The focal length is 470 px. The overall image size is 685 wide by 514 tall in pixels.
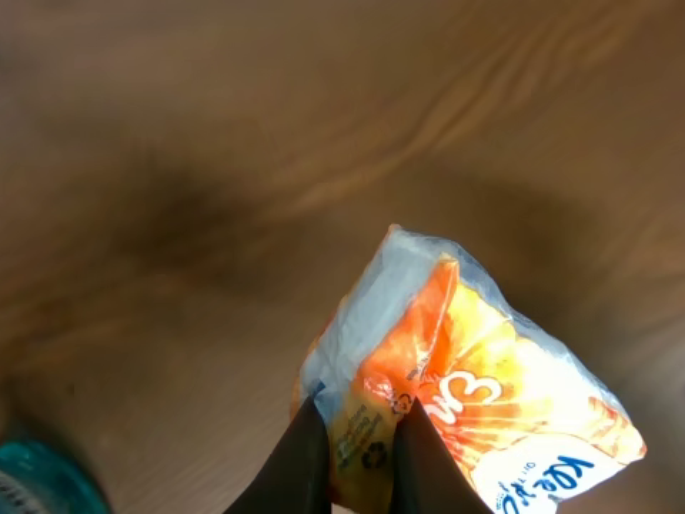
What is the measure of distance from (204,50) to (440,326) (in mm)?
347

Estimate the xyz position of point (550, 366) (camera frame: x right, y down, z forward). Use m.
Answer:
(0.046, 0.024, 0.101)

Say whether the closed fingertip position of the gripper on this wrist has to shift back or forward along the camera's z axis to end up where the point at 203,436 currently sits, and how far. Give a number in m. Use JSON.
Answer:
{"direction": "forward", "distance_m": 0.174}

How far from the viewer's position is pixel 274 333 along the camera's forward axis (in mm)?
300

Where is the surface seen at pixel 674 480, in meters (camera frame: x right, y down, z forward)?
(0.249, 0.168, 0.339)

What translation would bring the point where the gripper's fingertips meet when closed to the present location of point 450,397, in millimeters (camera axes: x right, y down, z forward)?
(23, -2, 9)

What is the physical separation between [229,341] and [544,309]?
0.789 ft

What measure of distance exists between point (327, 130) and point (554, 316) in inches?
9.12

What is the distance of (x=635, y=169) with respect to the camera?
0.449 metres

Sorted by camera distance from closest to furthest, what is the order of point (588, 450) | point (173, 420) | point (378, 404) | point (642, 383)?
point (378, 404), point (588, 450), point (173, 420), point (642, 383)

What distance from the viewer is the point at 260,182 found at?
33.7 centimetres

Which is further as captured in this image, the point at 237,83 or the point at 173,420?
the point at 237,83

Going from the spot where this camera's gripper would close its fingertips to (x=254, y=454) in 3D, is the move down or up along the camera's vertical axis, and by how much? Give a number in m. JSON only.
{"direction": "down", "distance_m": 0.082}

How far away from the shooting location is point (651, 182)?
0.449 metres

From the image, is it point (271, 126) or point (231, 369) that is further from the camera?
point (271, 126)

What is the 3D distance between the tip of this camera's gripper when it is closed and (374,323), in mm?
21

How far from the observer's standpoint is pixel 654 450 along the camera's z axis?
0.343 m

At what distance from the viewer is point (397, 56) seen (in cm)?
41.7

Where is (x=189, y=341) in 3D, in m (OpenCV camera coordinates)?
(-0.094, 0.052, 0.285)

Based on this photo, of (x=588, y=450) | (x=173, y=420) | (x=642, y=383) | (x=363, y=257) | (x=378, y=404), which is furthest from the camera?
(x=642, y=383)

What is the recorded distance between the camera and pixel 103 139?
1.046ft

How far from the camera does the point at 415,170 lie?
376 mm

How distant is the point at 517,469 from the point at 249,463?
0.651ft

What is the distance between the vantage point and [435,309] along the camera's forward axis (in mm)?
95

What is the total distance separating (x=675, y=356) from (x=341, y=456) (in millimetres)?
412

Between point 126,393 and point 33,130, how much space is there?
186 millimetres

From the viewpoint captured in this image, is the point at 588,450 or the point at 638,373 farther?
the point at 638,373
